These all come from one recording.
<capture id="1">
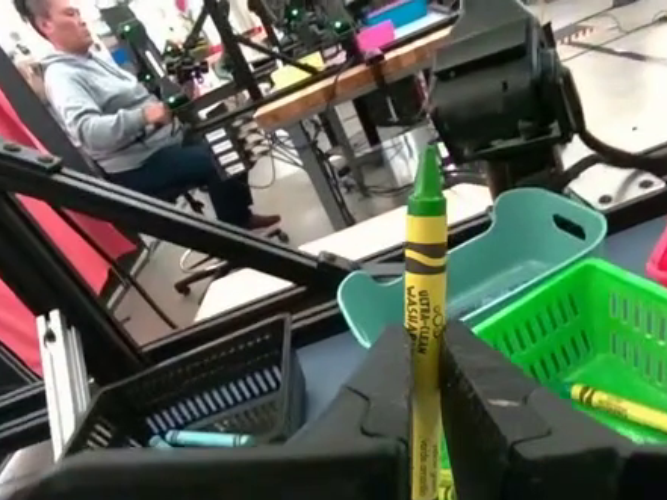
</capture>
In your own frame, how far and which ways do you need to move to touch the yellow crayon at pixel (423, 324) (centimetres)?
left: 0.1 cm, up: 1.1 cm, back: 0.9 cm
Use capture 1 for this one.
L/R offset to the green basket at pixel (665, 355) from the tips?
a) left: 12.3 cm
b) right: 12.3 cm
b) right: 12.3 cm
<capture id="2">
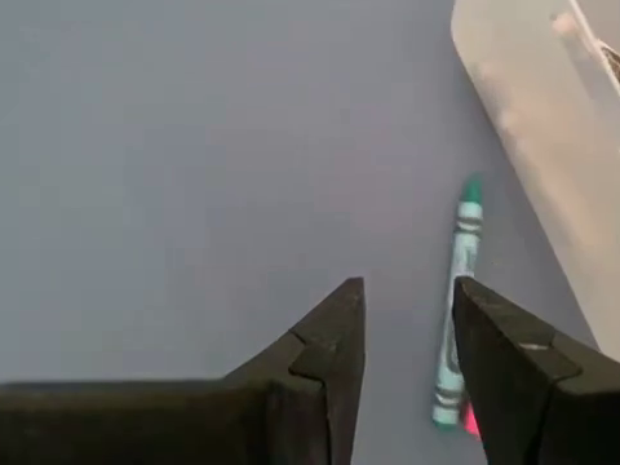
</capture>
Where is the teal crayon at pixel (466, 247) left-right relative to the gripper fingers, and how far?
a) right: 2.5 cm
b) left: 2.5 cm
a) right: 2.5 cm
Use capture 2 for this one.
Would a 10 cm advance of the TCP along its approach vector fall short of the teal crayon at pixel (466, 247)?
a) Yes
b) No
b) No
